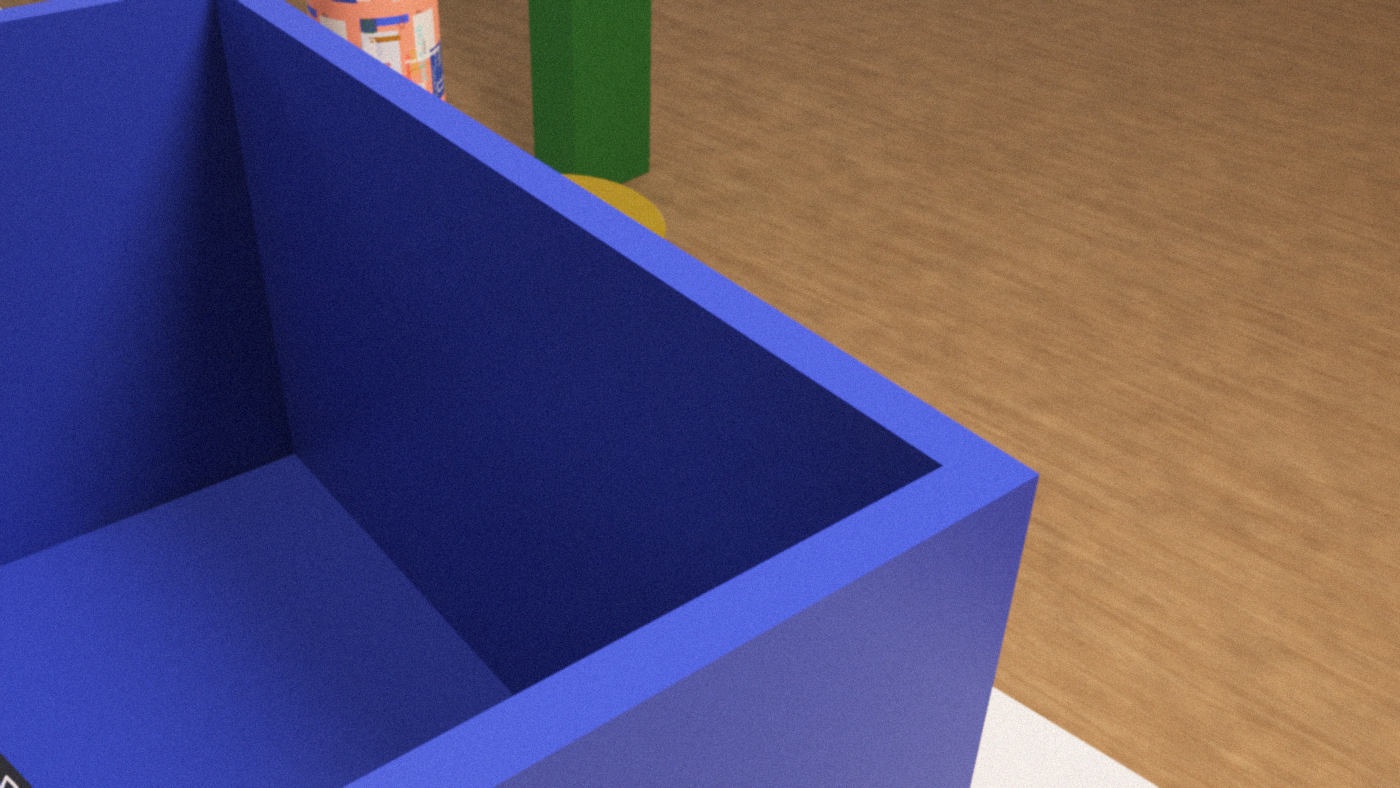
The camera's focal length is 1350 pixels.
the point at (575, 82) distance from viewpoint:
2.485 meters
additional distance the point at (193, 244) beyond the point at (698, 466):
0.152 meters
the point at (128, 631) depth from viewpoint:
0.403 meters
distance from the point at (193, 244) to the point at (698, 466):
0.226 meters
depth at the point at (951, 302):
2.356 meters
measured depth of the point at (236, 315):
0.436 meters
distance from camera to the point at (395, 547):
0.425 meters
